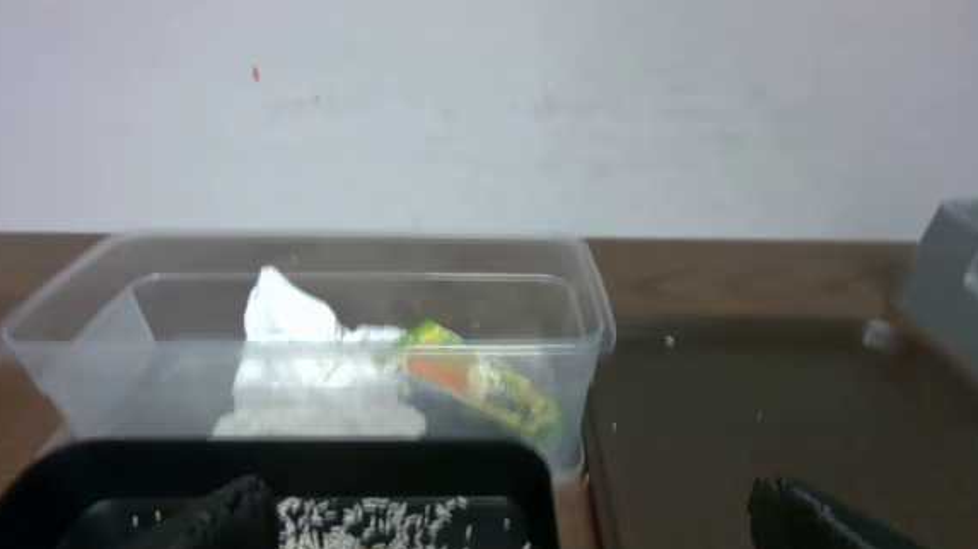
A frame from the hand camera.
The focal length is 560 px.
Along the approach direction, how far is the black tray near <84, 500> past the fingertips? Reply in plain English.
For the fingertips to be even with the black tray near <84, 500>, the arm must advance 15.5 cm.

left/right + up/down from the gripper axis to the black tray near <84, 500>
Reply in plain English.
The in-plane displacement from the gripper axis to the black tray near <84, 500> amounts to 23.6 cm left and 15.8 cm down.

